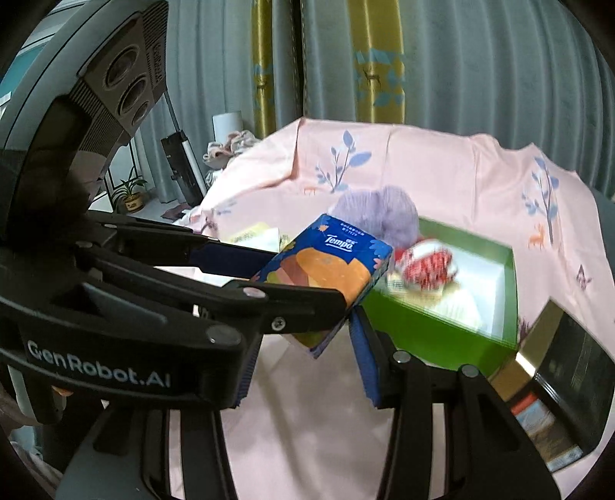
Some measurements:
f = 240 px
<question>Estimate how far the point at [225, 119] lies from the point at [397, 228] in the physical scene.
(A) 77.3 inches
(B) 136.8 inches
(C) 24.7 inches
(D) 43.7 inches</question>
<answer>D</answer>
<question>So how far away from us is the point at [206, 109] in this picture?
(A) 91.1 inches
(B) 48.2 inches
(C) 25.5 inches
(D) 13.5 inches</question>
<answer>B</answer>
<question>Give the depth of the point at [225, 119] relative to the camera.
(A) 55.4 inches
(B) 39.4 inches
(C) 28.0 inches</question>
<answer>B</answer>
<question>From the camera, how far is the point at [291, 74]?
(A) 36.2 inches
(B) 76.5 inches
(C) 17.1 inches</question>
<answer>A</answer>
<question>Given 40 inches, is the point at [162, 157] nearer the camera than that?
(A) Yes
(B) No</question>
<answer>B</answer>
